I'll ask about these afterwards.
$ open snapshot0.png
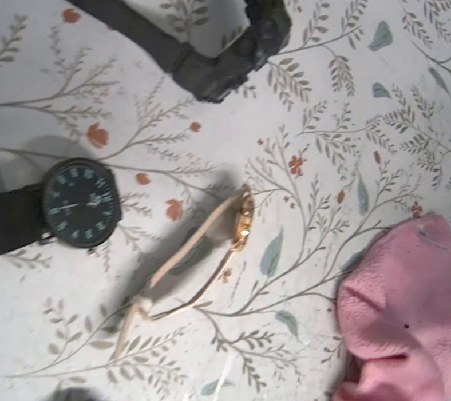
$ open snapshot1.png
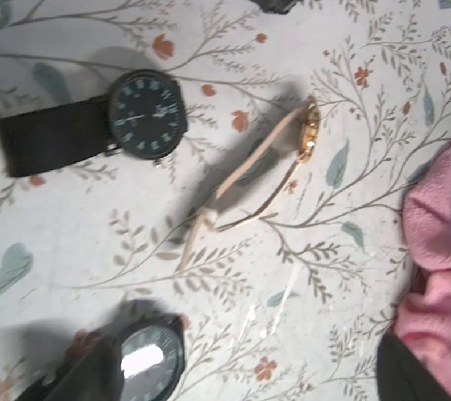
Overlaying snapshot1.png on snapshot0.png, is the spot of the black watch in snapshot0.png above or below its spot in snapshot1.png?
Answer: Below.
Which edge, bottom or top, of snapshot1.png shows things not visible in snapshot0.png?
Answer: Bottom.
